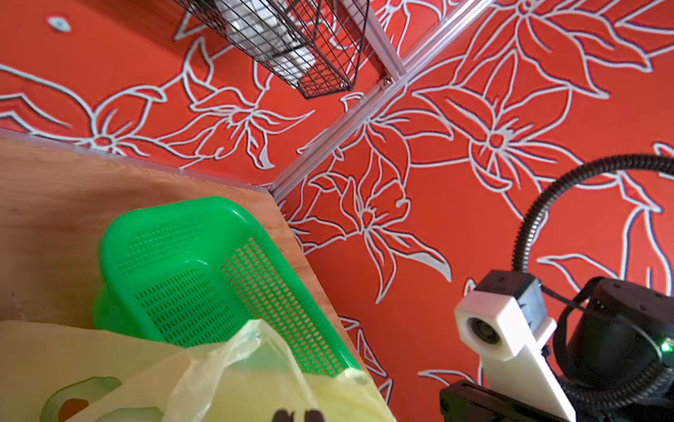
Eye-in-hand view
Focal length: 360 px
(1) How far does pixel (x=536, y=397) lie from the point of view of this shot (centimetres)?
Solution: about 23.2 cm
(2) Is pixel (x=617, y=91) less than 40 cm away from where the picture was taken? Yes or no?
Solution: no
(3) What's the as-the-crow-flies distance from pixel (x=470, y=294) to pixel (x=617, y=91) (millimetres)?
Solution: about 613 mm
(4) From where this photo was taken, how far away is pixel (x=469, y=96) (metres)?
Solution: about 0.760 m
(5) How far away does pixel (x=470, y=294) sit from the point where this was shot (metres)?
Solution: about 0.243 m
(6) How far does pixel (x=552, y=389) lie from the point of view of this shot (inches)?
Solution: about 8.8 in
